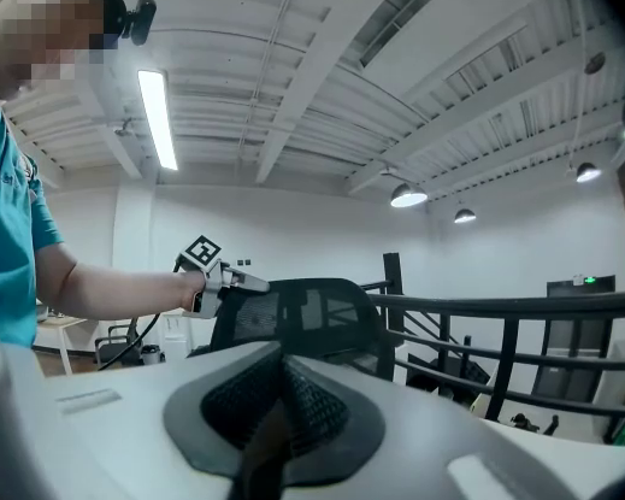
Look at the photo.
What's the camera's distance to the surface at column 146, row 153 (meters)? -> Roughly 1.94 m.
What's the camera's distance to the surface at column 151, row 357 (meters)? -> Roughly 1.53 m.
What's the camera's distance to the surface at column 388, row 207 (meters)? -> Roughly 3.99 m.
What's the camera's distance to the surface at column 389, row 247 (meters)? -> Roughly 3.80 m.
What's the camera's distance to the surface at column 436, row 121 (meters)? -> Roughly 2.17 m.
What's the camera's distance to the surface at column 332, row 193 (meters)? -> Roughly 3.53 m.
